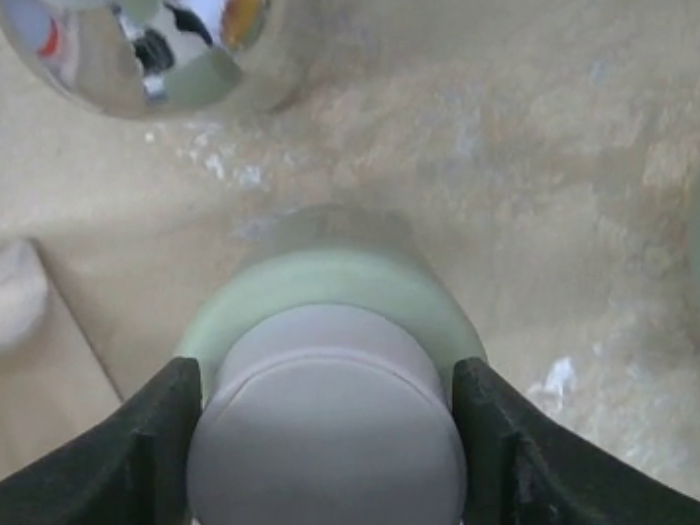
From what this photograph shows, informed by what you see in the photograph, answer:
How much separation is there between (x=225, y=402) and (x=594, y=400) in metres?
0.224

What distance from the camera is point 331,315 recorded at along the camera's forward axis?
5.34 inches

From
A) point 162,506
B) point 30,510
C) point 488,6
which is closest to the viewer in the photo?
point 30,510

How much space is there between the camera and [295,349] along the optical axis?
0.403 feet

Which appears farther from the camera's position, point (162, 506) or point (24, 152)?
point (24, 152)

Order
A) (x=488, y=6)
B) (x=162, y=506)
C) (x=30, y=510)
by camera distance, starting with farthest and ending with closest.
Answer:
(x=488, y=6) → (x=162, y=506) → (x=30, y=510)

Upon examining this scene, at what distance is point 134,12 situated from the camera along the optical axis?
6.61 inches

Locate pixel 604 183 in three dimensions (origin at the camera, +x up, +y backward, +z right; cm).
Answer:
(3.0, -29.5, 9.6)

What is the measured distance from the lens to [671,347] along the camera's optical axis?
0.998 ft

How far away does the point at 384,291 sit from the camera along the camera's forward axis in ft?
0.473

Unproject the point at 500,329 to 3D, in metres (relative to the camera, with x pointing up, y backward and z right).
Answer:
(-0.027, -0.307, 0.060)

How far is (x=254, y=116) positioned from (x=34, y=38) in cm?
12.7

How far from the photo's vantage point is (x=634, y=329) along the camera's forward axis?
0.304 metres

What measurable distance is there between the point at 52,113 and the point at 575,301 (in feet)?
0.713

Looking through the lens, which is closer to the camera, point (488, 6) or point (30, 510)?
point (30, 510)

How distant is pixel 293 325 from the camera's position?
0.133 m

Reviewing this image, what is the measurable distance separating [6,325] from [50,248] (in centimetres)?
3.9

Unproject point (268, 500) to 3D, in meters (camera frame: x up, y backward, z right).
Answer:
(-0.038, -0.123, -0.013)

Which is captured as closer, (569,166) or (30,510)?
(30,510)

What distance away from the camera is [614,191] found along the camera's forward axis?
29.5cm

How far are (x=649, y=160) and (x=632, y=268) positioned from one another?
41 millimetres

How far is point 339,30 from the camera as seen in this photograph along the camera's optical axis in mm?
291

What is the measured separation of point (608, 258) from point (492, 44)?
0.093 m
